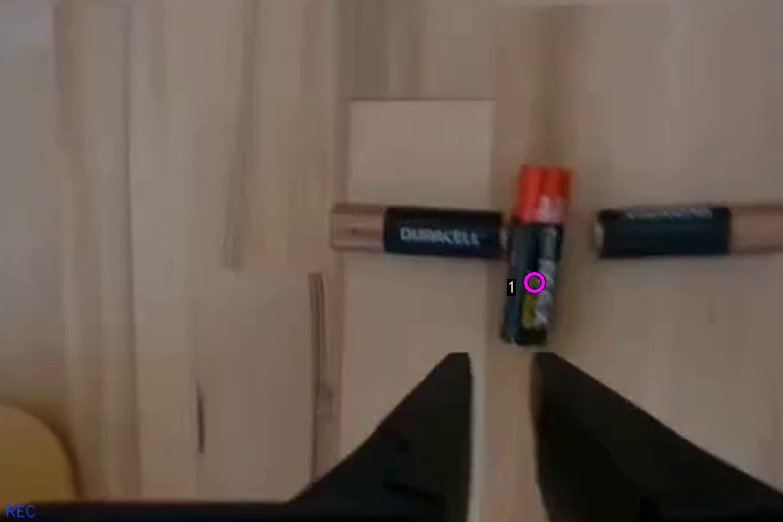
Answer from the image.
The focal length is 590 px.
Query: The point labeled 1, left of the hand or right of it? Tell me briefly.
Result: Easy: right.
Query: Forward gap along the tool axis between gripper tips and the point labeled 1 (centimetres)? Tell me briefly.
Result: I'd say 4.8 cm.
